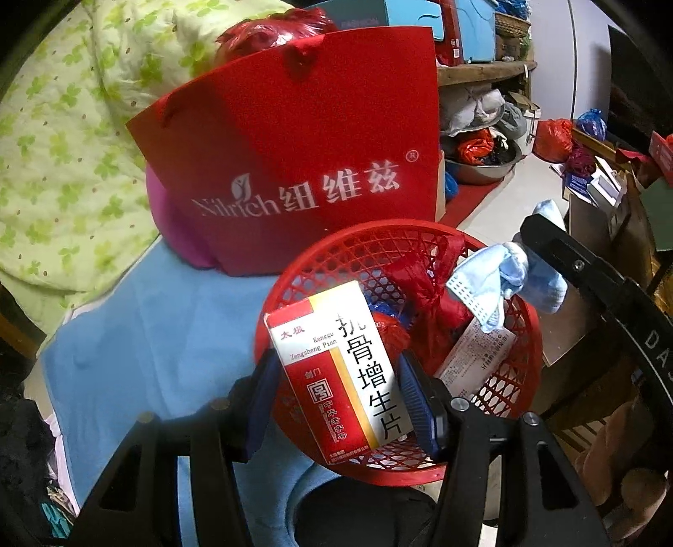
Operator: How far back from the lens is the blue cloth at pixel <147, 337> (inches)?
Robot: The camera is 16.3 inches from the blue cloth at pixel <147, 337>.
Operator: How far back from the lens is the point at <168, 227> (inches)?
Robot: The camera is 16.5 inches from the point at <168, 227>.
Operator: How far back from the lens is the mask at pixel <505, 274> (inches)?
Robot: The camera is 4.4 inches from the mask at pixel <505, 274>.
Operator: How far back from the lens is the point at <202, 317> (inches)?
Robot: The camera is 16.1 inches from the point at <202, 317>.
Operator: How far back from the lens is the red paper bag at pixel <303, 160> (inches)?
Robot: The camera is 8.4 inches from the red paper bag at pixel <303, 160>.
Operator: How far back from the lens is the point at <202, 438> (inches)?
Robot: The camera is 2.4 inches from the point at <202, 438>.
